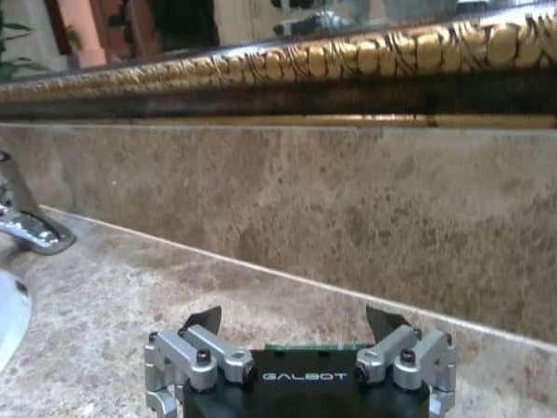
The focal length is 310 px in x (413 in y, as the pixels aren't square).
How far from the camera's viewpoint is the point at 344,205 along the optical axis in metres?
0.278

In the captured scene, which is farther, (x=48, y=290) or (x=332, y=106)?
(x=48, y=290)

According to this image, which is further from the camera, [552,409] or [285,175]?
[285,175]

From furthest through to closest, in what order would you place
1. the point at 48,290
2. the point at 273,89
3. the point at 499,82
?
the point at 48,290 → the point at 273,89 → the point at 499,82

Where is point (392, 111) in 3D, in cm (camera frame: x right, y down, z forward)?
(8.9, -5.7, 23.7)

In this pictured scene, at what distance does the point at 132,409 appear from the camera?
237mm

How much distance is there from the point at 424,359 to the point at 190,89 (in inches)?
10.98

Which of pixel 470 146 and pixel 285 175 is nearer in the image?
pixel 470 146

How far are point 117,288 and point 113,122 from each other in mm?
169

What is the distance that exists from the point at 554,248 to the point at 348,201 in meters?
0.147

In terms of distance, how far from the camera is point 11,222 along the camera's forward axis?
0.444 m

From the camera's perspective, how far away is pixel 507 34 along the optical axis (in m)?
0.179

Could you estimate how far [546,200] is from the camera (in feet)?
0.668

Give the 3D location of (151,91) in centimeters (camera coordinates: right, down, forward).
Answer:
(-14.3, -9.8, 34.1)

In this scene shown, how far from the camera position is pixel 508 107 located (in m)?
0.200

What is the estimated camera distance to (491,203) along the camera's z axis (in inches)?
8.66

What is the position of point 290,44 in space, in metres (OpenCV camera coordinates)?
(0.010, -0.101, 0.250)

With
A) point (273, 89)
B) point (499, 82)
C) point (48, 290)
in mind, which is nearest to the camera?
point (499, 82)

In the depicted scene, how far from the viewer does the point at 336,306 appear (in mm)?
292

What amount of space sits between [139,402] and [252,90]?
222mm

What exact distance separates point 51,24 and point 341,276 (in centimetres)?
166.3

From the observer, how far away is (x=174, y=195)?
0.391 m
